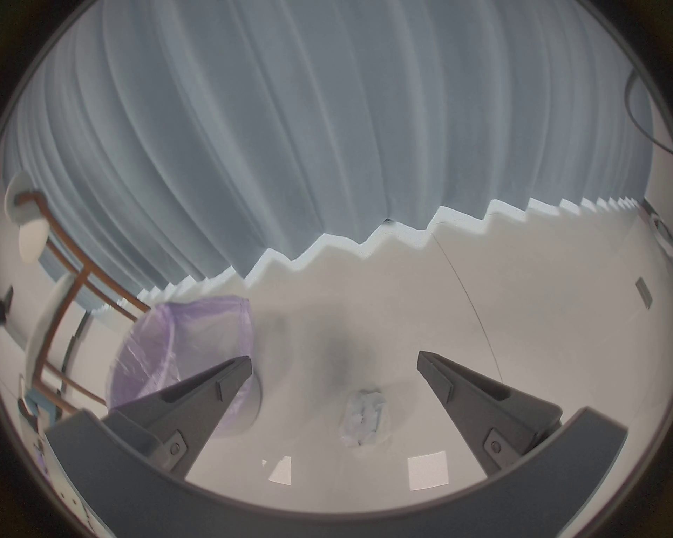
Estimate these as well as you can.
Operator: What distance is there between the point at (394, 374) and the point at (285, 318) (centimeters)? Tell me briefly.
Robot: About 29.2 cm, straight-line.
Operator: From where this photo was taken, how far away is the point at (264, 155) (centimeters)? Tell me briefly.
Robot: 36.5 cm.
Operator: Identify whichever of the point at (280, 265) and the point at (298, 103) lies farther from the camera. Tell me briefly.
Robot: The point at (280, 265), by depth.
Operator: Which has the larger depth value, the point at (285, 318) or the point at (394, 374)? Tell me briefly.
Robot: That would be the point at (285, 318).
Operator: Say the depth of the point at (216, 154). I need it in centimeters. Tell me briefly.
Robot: Estimated at 37.1 cm.
